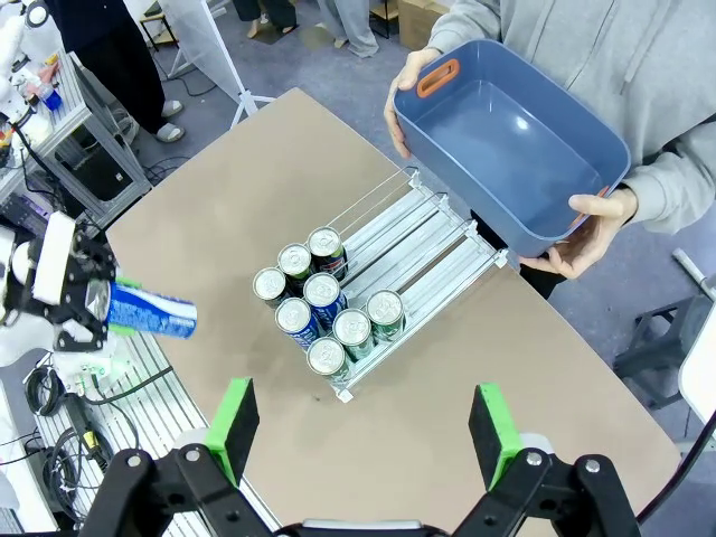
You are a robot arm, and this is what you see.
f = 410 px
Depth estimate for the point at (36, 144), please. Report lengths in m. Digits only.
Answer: 1.210
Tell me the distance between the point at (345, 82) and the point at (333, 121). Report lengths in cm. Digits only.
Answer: 142.9
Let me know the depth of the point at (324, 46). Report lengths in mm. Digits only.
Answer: 2239
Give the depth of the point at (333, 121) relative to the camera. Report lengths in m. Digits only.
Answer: 0.870
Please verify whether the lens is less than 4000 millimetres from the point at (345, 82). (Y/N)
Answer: Y
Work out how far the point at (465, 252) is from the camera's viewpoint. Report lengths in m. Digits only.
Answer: 0.711
